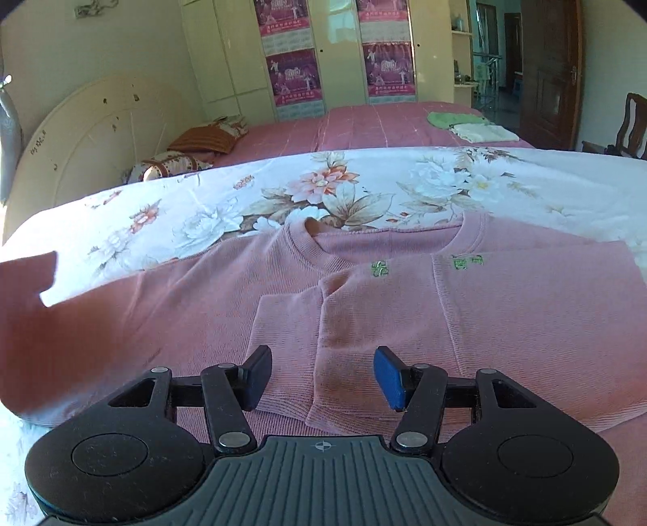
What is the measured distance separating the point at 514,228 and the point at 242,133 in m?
1.887

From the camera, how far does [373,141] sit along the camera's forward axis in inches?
45.65

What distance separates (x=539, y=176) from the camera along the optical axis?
33.4 cm

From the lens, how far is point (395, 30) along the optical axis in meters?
1.700

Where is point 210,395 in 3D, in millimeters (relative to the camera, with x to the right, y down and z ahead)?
(-31, 32, 74)

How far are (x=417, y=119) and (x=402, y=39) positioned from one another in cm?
112.3

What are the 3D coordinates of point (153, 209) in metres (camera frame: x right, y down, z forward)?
(-0.278, -0.114, 0.429)

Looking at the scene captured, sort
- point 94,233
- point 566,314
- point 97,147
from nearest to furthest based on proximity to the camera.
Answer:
point 566,314
point 94,233
point 97,147

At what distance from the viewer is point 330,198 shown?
14.00 inches

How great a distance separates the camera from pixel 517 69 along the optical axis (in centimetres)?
314.6

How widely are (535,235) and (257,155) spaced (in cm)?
142.0

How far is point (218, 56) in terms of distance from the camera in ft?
6.050

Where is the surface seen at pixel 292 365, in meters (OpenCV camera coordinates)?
(-0.021, 0.056, 0.192)

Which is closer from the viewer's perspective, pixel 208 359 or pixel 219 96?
pixel 208 359

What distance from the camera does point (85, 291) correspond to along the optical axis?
12.08 inches

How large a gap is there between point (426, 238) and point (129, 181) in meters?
1.481

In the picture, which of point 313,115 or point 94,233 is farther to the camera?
point 313,115

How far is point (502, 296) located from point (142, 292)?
0.338 m

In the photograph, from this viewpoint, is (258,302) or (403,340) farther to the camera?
(258,302)

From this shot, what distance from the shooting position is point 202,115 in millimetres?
2098

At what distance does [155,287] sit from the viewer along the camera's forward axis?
0.914ft

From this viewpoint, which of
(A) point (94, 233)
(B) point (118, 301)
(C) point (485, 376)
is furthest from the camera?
(A) point (94, 233)

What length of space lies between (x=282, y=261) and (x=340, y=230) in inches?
2.73
